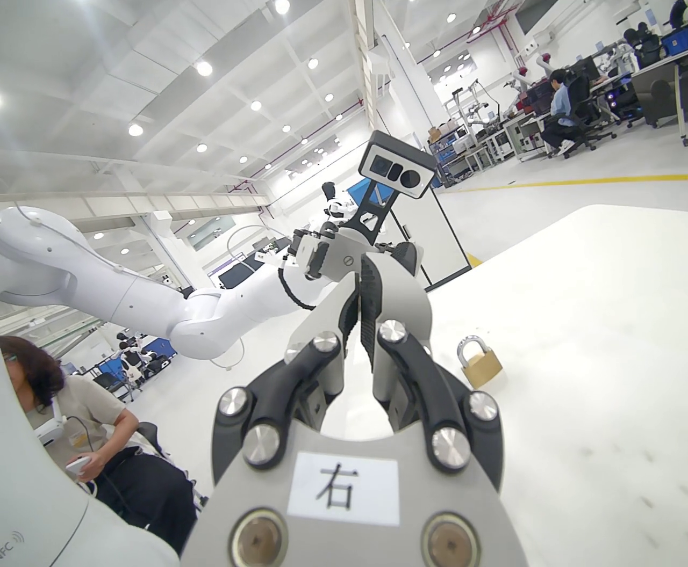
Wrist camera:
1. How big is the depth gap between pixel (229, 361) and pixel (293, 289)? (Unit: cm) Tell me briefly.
Roughly 319.9 centimeters.
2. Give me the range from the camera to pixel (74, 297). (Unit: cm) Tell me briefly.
Estimated at 38.3 centimeters.
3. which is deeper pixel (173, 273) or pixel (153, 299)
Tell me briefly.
Looks like pixel (173, 273).
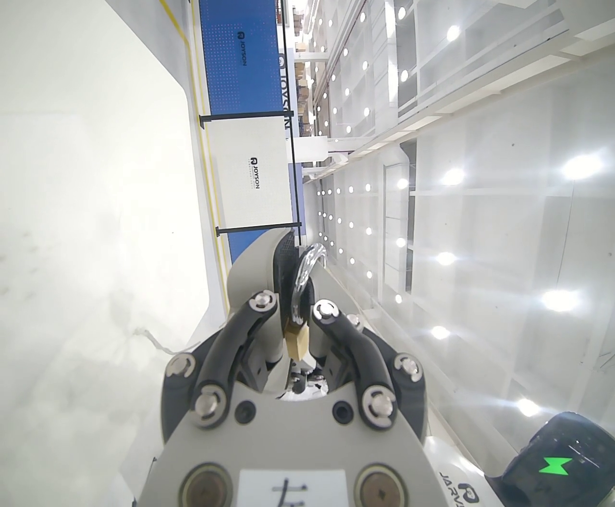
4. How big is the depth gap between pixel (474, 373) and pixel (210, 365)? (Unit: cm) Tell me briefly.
Roughly 397.2 centimeters.
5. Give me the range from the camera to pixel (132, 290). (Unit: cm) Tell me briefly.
Estimated at 32.6 centimeters.
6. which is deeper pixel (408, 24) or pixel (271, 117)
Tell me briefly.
Looks like pixel (408, 24).
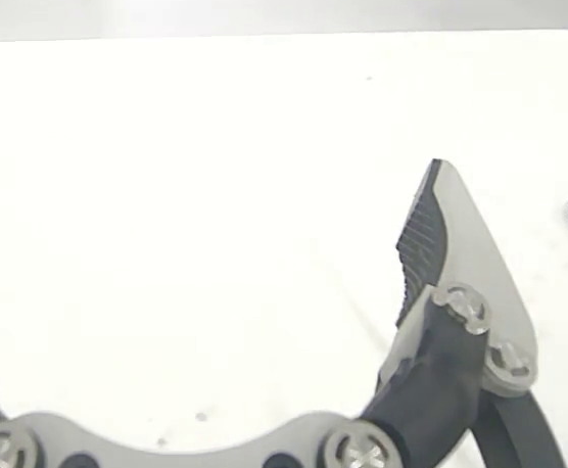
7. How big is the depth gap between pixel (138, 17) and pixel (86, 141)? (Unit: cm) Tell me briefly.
Roughly 132.5 centimeters.
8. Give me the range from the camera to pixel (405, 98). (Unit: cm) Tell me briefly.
Estimated at 44.8 centimeters.
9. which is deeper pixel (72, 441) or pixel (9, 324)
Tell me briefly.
Looks like pixel (9, 324).
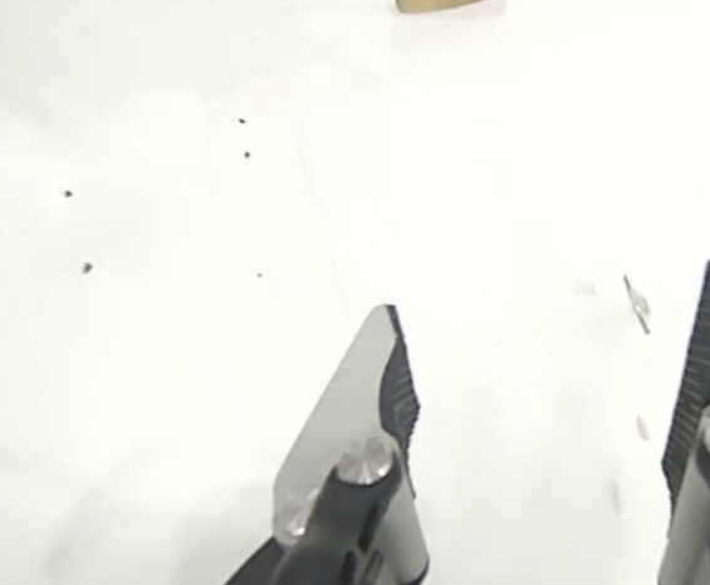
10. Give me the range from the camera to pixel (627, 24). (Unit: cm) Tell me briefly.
Estimated at 22.1 centimeters.
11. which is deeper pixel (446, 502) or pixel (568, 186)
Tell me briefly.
Looks like pixel (568, 186).
